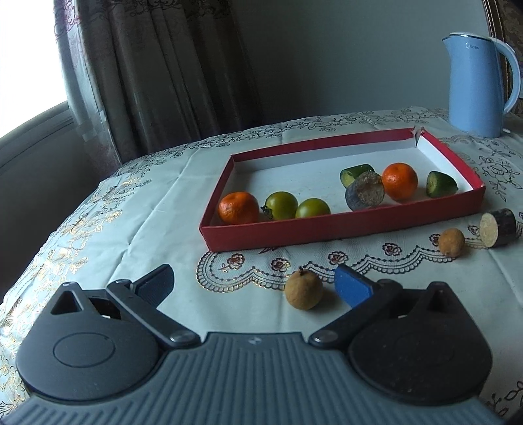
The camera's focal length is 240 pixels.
Tell me the width of the brown longan in the real world. Around 2.9cm, I'd say.
Ranking the brown longan and the red tray by distance from the camera, which comes out farther? Farther: the red tray
Compute the depth of the dark sugarcane chunk in camera coordinates. Somewhere near 22.2cm.
Give me the direct distance from the dark sugarcane chunk at x=365, y=195 to the brown longan at x=303, y=290. The distance is about 11.9cm.
